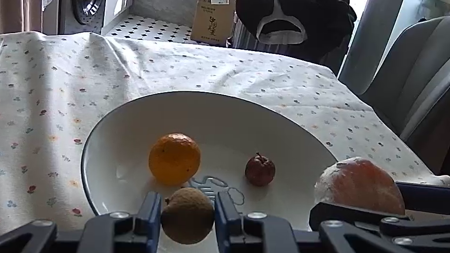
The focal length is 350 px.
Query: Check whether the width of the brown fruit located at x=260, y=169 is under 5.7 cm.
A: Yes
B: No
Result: A
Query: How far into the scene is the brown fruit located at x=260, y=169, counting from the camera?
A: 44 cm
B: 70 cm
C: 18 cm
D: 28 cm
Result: D
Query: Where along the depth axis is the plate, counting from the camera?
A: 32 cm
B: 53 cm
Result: A
